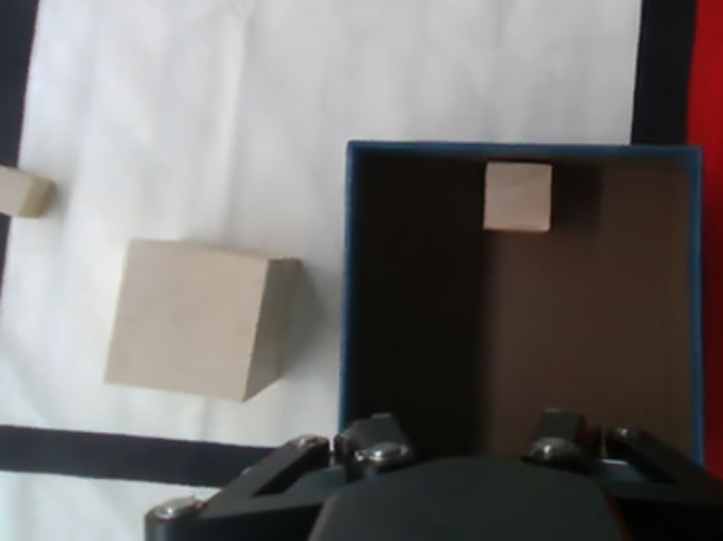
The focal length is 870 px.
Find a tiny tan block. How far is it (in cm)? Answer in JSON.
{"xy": [520, 181], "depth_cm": 39.3}
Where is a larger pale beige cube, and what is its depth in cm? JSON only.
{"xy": [200, 326], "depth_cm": 36.0}
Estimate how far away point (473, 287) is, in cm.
41.7
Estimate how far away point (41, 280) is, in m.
0.419
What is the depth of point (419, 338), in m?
0.415
